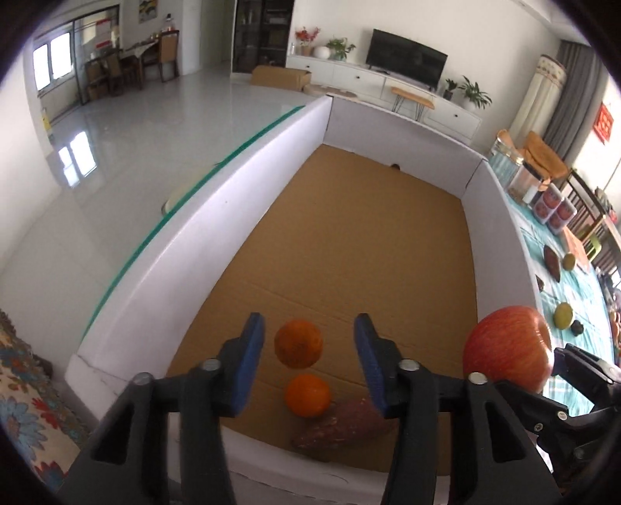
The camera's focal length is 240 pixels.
Operator: Check which of pixel (139, 333) and the big white-walled box at (241, 218) is farther from the camera.
Robot: big white-walled box at (241, 218)
Operator: Say which is more distant from the camera: pixel (457, 323) or pixel (121, 157).
Robot: pixel (121, 157)
Operator: what's the real distance pixel (457, 323) to pixel (121, 157)
(in cm) Just the number.
Robot: 208.3
Operator: Compute the norm of the vector from the big white-walled box at (241, 218) to pixel (301, 162). (in cm) Just the number.
Robot: 16.7
